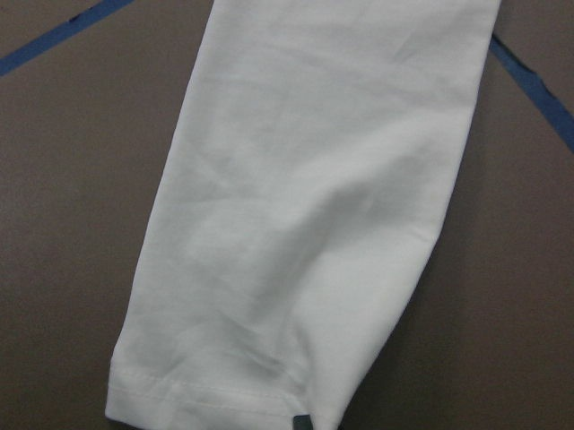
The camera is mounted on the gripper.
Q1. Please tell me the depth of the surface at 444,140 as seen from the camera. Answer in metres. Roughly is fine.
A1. 0.20 metres

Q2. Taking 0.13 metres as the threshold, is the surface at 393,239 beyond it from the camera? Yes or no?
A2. Yes

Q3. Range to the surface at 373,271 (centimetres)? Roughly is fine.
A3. 18 centimetres

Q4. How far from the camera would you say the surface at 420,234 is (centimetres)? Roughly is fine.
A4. 19 centimetres

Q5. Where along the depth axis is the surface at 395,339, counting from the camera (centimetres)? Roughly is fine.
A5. 18 centimetres

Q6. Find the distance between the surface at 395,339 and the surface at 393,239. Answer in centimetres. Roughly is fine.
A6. 4 centimetres

